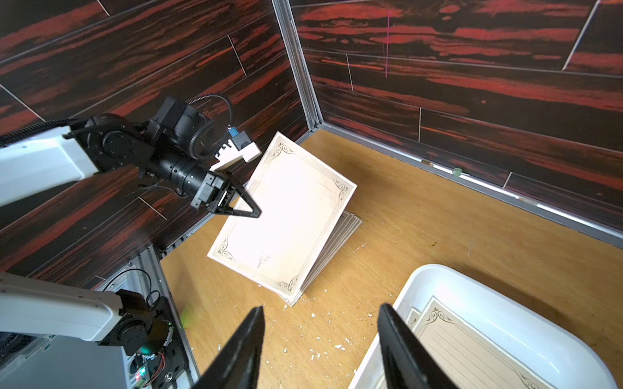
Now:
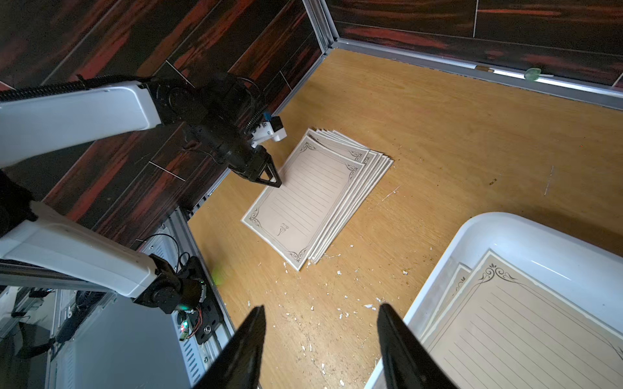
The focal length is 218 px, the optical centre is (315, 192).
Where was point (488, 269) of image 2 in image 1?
[432, 312]
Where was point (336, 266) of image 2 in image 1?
[311, 309]
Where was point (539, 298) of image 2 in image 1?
[468, 335]
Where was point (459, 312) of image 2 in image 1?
hidden
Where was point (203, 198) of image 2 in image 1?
[181, 239]
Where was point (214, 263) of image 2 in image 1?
[185, 305]
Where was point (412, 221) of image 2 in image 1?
[376, 271]
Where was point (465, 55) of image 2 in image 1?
[414, 151]
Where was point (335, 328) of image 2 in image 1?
[306, 369]
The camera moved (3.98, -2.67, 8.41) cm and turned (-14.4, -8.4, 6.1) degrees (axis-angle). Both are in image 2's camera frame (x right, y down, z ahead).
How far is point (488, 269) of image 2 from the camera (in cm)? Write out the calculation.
Match in image 1: (432, 312)
Lens distortion: small, but non-square pixels can throw off triangulation
Depth by eye ~ 31.7 cm
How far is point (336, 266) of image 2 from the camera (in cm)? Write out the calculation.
Match in image 1: (311, 309)
Lens distortion: small, but non-square pixels can throw off triangulation
Depth by eye ~ 41.9 cm
